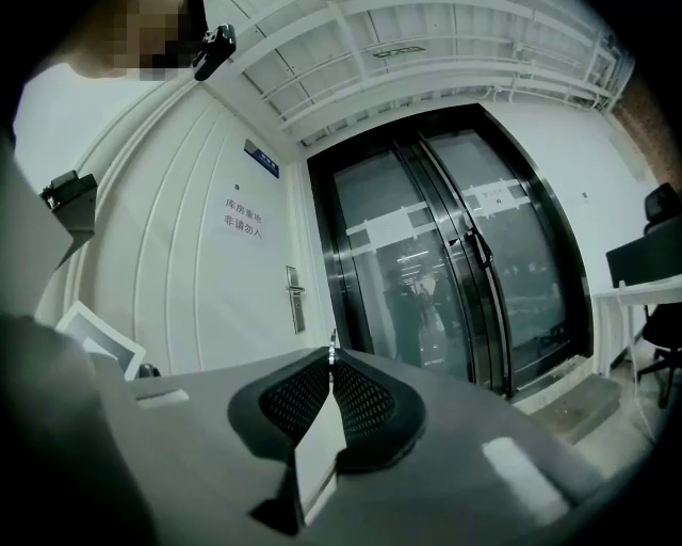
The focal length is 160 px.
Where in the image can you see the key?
(333, 347)

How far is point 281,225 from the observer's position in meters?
0.843

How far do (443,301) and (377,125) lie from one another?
163.9cm

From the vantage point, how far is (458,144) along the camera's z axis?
0.993m

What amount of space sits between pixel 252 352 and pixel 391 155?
170.3cm

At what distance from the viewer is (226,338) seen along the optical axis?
409mm

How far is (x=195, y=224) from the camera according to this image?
0.398 meters

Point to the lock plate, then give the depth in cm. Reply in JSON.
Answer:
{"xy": [294, 299], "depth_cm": 76.2}

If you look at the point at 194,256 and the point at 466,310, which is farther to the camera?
the point at 466,310

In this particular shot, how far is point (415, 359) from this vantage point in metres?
0.933

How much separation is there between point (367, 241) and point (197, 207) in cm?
103.7

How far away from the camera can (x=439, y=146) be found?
1057 mm

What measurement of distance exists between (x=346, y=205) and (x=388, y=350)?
1.176 m

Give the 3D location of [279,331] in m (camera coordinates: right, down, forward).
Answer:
(-0.250, 0.260, 0.627)

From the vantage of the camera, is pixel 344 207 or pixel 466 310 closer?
pixel 466 310

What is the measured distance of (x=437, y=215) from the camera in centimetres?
99.7

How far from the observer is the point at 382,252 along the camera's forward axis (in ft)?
3.738

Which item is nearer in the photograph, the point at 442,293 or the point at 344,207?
the point at 442,293

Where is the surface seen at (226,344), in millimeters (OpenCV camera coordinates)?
(-341, 230, 402)
